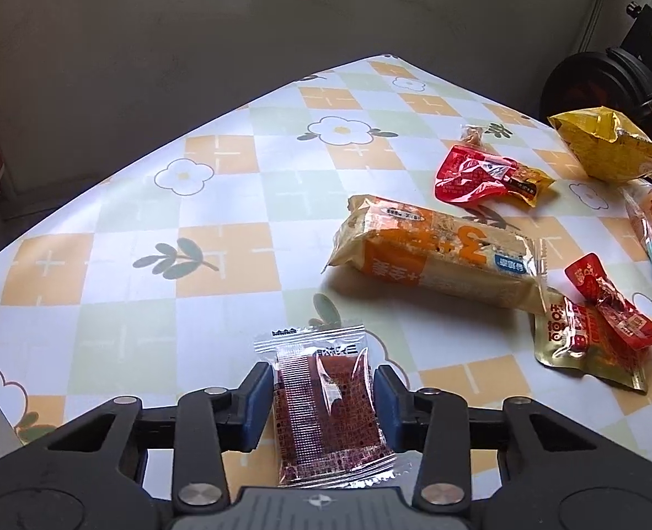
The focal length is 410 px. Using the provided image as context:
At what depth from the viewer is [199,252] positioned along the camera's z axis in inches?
9.02

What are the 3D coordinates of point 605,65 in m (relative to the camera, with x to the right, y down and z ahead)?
(0.847, -0.610, 0.930)

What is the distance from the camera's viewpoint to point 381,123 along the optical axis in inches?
14.34

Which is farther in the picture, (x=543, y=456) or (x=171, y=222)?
(x=171, y=222)

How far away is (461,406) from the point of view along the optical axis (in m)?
0.093

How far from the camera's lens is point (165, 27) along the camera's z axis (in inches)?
31.72

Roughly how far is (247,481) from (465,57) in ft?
4.337

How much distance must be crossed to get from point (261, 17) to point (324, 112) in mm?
700

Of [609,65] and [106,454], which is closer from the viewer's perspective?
[106,454]

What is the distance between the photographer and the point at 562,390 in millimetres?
184

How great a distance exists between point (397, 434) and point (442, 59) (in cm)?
126.8

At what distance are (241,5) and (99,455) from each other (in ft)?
3.360

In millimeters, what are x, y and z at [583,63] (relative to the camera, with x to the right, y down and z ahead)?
(816, -644, 1006)

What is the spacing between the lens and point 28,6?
2.016 feet

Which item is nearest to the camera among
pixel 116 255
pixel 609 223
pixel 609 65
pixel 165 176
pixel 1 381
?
pixel 1 381

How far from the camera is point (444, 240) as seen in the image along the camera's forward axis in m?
0.211

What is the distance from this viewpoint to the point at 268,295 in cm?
21.2
